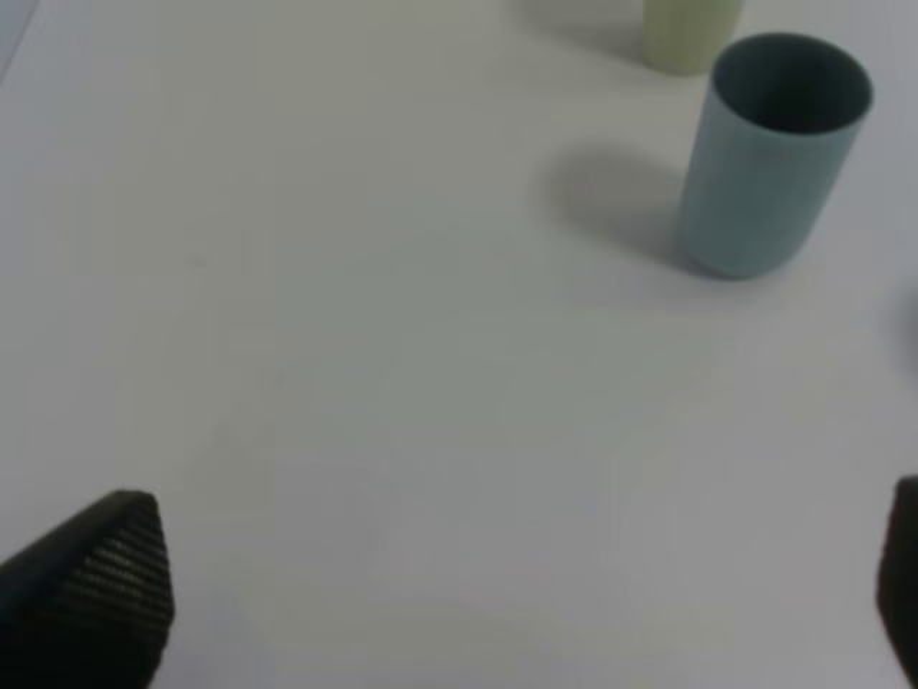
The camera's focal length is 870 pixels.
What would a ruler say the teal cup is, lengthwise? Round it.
approx. 12cm

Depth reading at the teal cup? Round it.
approx. 38cm

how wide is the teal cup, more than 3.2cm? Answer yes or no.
yes

